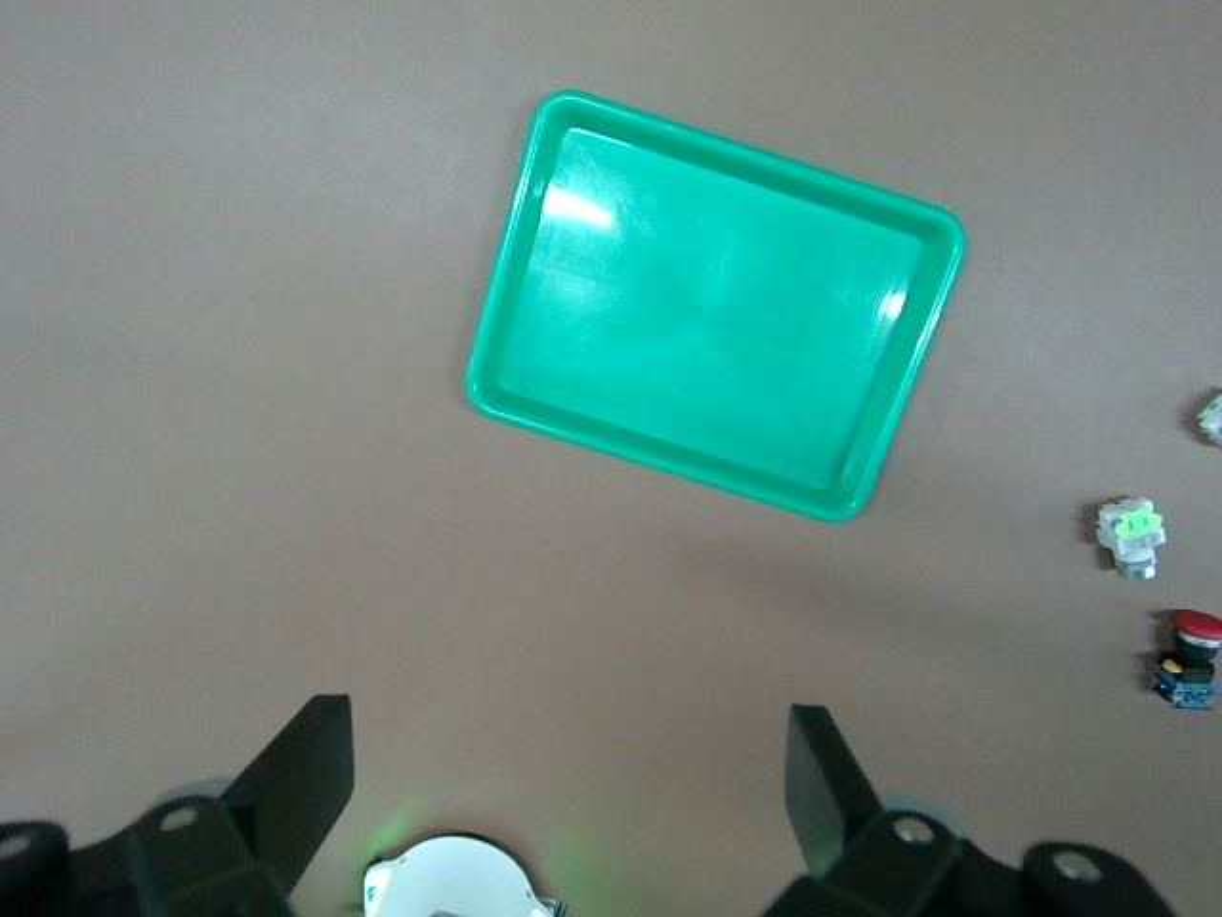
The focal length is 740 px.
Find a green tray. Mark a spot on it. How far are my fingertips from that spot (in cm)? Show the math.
Where the fingertips would meet: pixel (570, 746), depth ≈ 16.4 cm
Green tray: pixel (715, 304), depth ≈ 58.9 cm
Ahead = object depth − fingertip depth = 58.9 − 16.4 = 42.5 cm
Right of the fingertips ≈ 8.8 cm
Down from the fingertips ≈ -19.1 cm
Distance = √(ahead² + right² + down²) = √(42.5² + 8.8² + (-19.1)²) = 47.4 cm
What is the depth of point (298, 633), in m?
0.668
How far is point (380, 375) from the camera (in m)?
0.613
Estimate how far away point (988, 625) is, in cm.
64.1
